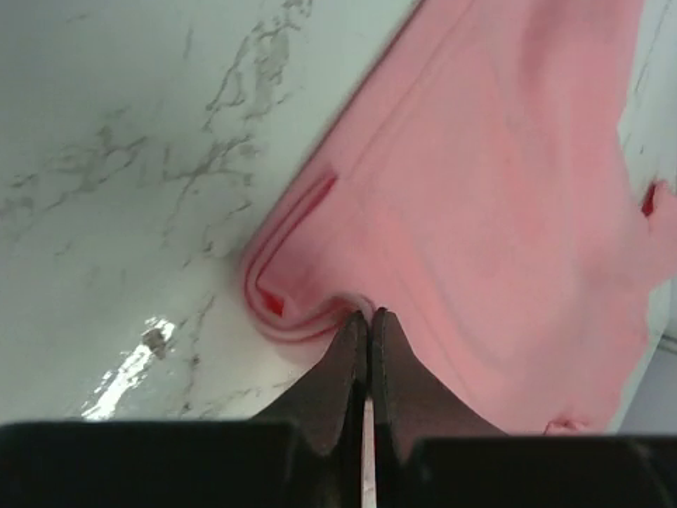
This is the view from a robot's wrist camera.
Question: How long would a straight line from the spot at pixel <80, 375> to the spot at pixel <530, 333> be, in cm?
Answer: 29.1 centimetres

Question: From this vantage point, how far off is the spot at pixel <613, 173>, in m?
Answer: 0.368 metres

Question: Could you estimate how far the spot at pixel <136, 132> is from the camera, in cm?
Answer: 13.6 centimetres

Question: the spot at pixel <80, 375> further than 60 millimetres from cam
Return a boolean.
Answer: True

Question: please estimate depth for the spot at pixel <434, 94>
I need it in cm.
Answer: 21.4 centimetres

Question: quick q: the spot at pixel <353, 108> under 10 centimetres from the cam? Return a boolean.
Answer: False

